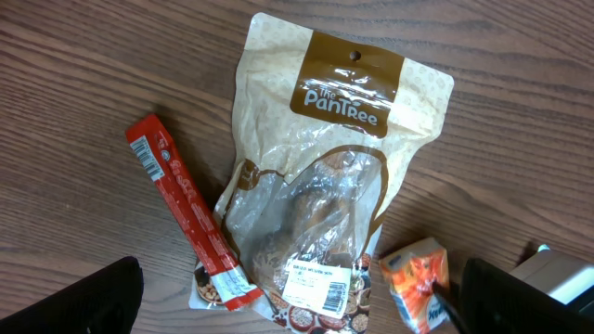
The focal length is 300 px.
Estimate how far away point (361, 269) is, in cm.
23.2
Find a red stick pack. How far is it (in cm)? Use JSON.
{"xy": [147, 134], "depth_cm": 21.3}
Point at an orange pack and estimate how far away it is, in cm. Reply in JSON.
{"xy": [413, 267], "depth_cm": 24.1}
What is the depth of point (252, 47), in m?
0.21
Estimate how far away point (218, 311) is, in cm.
26.3
